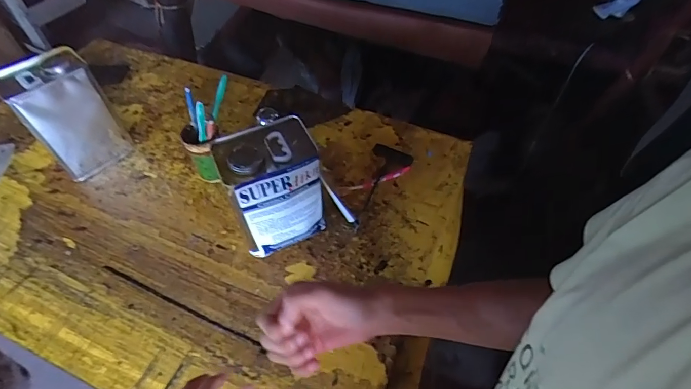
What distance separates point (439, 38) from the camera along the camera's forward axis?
139.0cm

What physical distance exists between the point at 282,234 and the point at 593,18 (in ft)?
4.403

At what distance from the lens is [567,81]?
1351 millimetres

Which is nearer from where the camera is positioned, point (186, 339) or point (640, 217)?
point (640, 217)

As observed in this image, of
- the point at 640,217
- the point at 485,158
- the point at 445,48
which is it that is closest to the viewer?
the point at 640,217

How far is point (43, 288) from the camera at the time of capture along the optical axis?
744 millimetres

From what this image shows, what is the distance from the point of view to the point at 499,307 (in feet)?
1.387

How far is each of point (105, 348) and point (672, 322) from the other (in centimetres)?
77.0

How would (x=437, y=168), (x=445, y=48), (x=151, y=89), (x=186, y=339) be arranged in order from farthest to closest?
(x=445, y=48) → (x=151, y=89) → (x=437, y=168) → (x=186, y=339)

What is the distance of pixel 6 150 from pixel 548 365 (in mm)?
1203

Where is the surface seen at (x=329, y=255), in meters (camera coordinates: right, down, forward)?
(-0.031, 0.119, 0.769)

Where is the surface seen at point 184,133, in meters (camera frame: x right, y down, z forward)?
(-0.338, -0.128, 0.833)

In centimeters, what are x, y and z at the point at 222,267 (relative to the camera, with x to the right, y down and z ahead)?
(-23.6, 13.9, 75.6)

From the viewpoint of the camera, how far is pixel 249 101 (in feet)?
3.571

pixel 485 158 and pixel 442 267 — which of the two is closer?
pixel 442 267

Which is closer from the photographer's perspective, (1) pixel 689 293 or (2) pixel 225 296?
(1) pixel 689 293

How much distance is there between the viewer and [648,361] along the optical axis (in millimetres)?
195

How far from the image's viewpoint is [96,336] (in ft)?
2.253

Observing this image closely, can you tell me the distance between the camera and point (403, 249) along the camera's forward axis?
30.56 inches

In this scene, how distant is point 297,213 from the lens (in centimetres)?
70.2

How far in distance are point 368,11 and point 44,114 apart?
3.534 feet

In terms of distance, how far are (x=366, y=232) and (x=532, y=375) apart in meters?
0.518

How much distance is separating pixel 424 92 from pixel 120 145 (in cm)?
123.0
